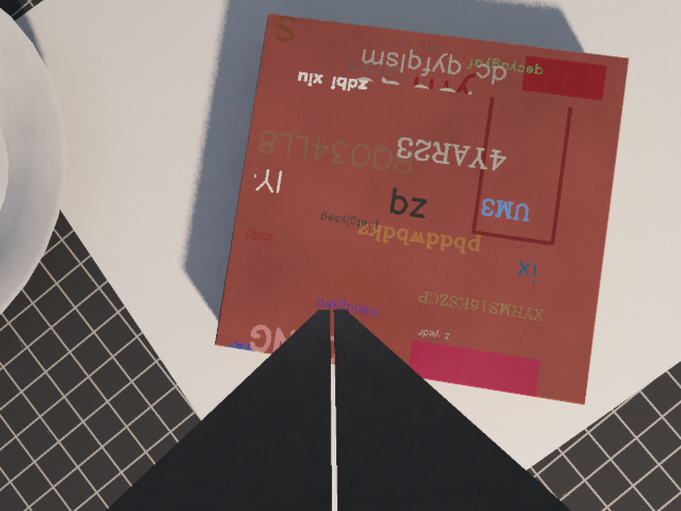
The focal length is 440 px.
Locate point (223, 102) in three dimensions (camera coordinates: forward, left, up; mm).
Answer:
(218, 58, 77)

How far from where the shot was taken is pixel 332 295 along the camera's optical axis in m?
0.189

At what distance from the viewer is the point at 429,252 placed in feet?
0.617

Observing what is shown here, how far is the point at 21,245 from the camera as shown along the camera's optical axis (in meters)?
0.203

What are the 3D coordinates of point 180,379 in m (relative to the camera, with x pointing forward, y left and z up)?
(0.213, 0.078, -0.061)

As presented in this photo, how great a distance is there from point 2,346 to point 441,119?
0.239 meters

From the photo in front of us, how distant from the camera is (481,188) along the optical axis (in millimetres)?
188

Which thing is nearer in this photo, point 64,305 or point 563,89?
point 563,89

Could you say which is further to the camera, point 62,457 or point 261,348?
point 62,457

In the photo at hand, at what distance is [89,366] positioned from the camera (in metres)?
0.216

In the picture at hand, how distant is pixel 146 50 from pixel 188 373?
0.164 m

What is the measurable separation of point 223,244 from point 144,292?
4.6cm

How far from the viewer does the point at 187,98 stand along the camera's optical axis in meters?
0.219

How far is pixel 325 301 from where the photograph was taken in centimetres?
18.9

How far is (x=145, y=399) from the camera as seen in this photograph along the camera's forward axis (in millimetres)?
214

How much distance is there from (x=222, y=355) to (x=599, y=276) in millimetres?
174
